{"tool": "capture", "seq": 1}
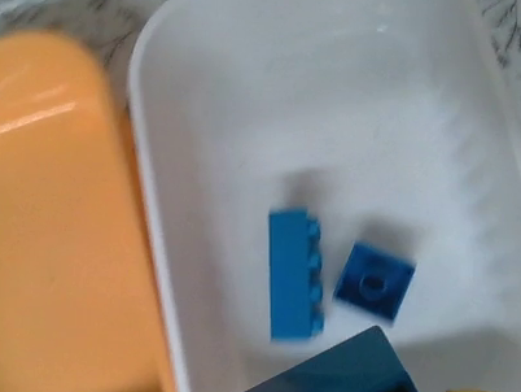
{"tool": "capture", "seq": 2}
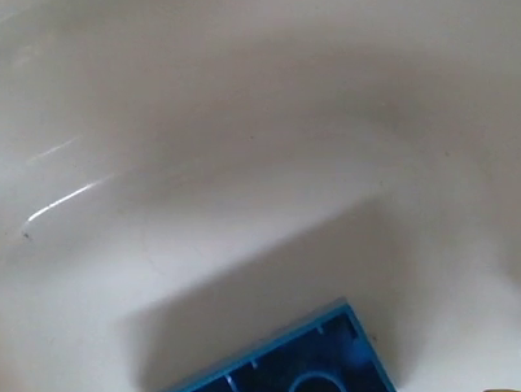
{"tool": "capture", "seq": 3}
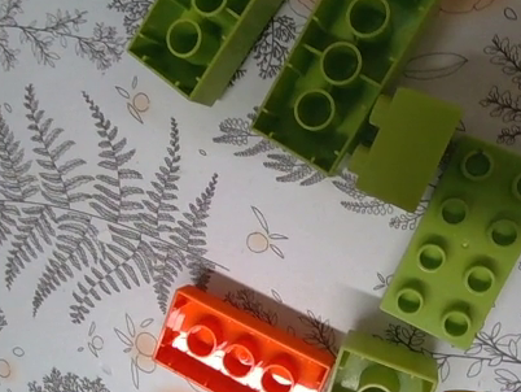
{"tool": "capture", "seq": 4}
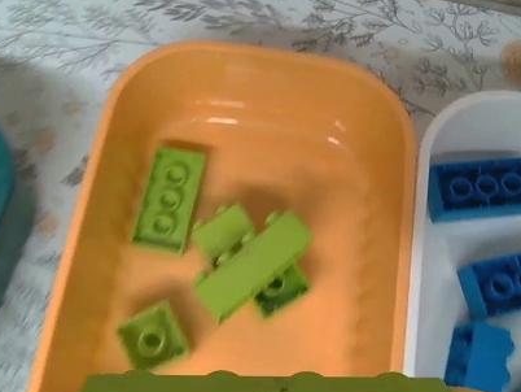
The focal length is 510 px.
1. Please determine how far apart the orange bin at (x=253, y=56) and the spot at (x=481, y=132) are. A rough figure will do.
My estimate is 14 centimeters.
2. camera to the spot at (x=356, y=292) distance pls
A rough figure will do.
Somewhere near 30 centimeters.
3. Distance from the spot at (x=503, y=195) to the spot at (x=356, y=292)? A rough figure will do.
My estimate is 11 centimeters.
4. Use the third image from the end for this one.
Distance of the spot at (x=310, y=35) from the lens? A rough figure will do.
I'd say 13 centimeters.
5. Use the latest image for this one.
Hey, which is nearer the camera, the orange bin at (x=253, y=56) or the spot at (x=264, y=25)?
It's the orange bin at (x=253, y=56).
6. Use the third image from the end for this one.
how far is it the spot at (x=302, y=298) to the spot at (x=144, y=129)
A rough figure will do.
About 6 centimeters, straight-line.
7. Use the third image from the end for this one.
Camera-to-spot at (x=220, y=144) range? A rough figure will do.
The depth is 13 centimeters.
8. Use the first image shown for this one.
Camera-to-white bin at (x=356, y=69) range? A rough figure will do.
Roughly 29 centimeters from the viewpoint.
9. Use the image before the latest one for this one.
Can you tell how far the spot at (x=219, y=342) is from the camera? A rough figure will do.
Close to 19 centimeters.
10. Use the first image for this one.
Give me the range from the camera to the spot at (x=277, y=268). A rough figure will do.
I'd estimate 25 centimeters.
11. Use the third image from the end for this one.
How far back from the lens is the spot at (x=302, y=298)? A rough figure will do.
Its depth is about 13 centimeters.
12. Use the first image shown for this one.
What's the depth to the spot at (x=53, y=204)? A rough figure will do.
Maybe 31 centimeters.
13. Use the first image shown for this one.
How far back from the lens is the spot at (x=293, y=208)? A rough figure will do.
28 centimeters.
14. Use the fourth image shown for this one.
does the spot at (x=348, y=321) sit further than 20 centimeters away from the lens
Yes
